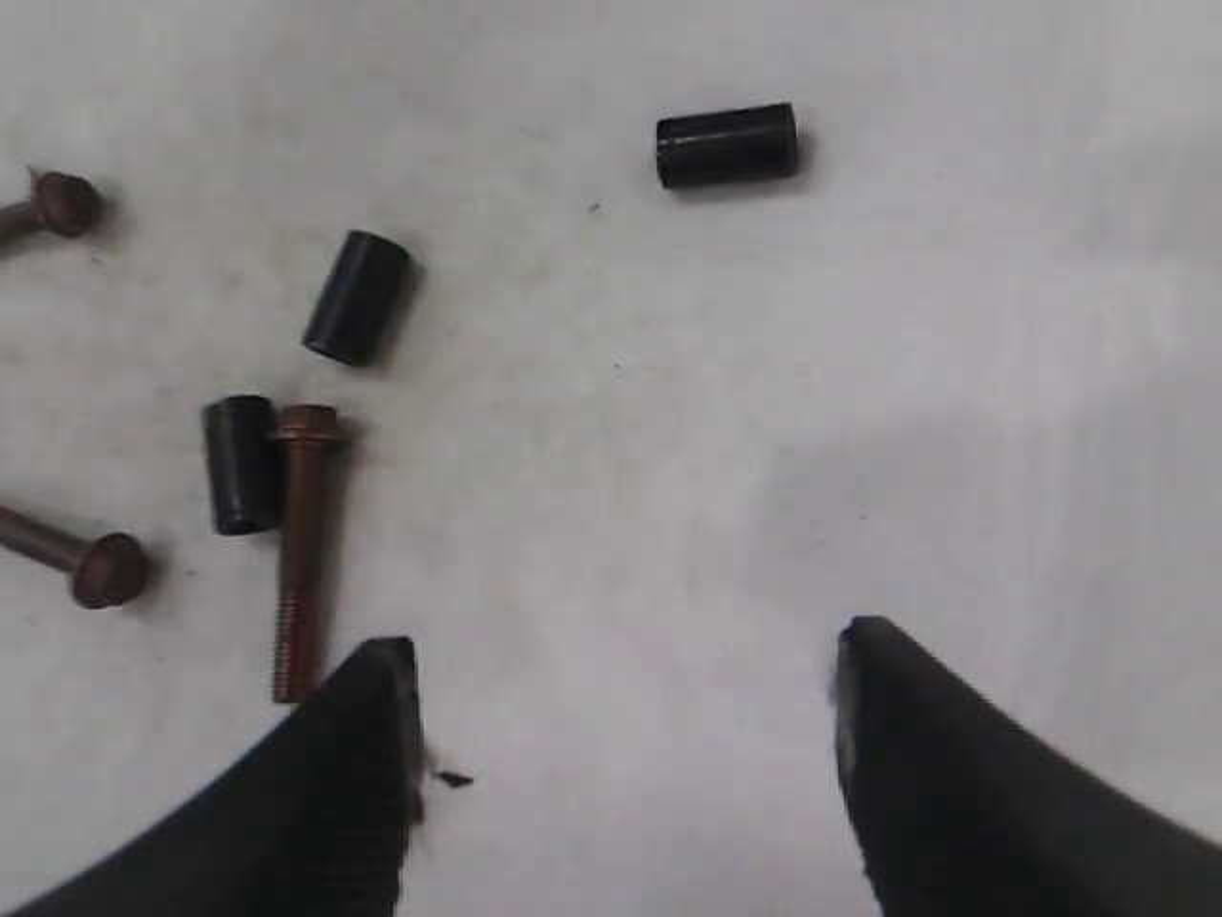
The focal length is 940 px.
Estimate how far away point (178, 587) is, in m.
0.247
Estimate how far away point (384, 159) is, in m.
0.262
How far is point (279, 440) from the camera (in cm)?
23.6
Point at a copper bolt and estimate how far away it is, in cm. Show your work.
Position in the image: (65, 205)
Edges: (51, 172), (52, 231)
Apparent span = sqrt((52 - 51)^2 + (231 - 172)^2) = 59 px
Actual span ≈ 1.7 cm
Depth = focal length * actual span / apparent span = 940 * 1.7 / 59 = 27.1 cm
